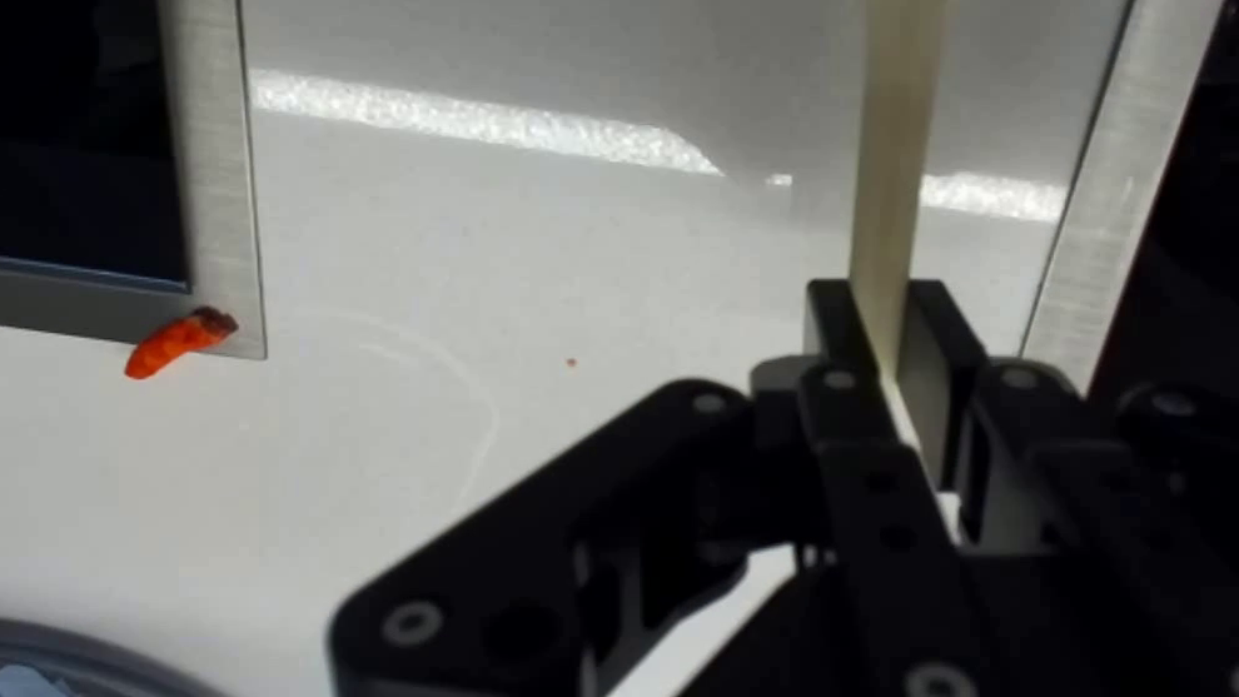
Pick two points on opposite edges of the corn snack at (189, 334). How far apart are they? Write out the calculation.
Actual span ≈ 2.7 cm
Edges: (124, 368), (229, 315)
Span in pixels = √((229 − 124)² + (368 − 315)²) = 118 px
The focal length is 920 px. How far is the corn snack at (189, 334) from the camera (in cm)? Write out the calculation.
Distance from the camera = focal length × actual span / span in pixels = 920 × 2.7 / 118 = 21.1 cm
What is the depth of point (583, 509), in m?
0.099
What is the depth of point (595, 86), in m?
0.195
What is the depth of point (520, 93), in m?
0.196
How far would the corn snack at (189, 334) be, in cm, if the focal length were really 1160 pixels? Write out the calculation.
Distance from the camera = focal length × actual span / span in pixels = 1160 × 2.7 / 118 = 26.5 cm
